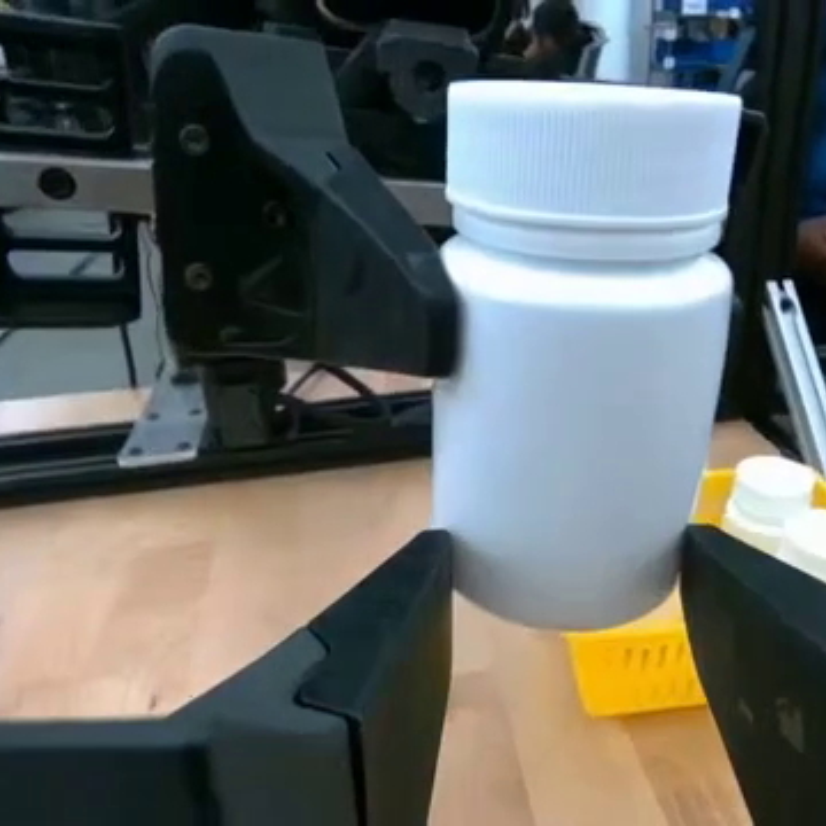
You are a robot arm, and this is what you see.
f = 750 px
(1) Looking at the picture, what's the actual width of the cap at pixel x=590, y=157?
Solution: 15 millimetres
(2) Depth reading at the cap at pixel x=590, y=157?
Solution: 82 millimetres
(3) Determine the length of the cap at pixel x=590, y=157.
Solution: 34 millimetres
